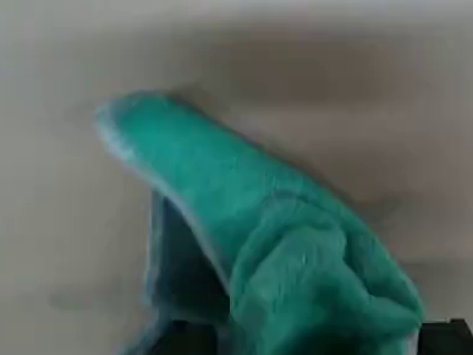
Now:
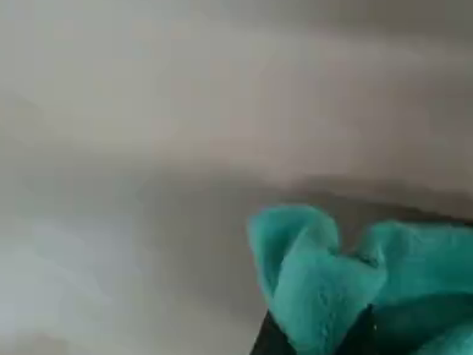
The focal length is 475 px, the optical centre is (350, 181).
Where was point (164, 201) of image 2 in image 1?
out of view
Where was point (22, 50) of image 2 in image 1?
out of view
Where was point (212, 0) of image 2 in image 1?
out of view
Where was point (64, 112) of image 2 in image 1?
out of view
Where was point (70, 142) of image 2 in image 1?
out of view
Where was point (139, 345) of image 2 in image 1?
out of view
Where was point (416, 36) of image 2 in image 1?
out of view
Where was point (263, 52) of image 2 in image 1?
out of view
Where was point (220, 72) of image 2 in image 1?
out of view
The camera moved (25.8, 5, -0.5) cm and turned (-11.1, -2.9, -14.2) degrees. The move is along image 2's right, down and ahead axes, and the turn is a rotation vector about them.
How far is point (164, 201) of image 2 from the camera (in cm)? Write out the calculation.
Same point in image 1: out of view, so can't triangulate
Depth ≈ 21.3 cm
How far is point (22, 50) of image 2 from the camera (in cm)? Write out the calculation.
Same point in image 1: out of view, so can't triangulate
Depth ≈ 18.3 cm
